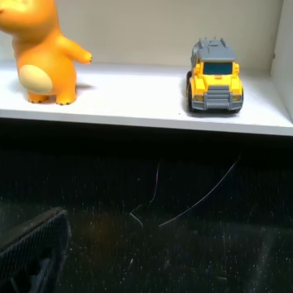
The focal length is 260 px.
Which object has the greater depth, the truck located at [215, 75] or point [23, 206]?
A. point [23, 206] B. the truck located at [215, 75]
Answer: A
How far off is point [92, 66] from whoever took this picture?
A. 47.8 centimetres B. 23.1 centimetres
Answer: A
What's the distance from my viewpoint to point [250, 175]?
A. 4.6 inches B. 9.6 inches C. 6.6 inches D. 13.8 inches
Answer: D
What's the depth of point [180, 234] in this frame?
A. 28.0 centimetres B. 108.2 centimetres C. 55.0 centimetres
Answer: A
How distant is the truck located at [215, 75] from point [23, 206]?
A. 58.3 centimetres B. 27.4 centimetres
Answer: B
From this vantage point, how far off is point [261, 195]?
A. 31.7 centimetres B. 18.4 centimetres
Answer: A
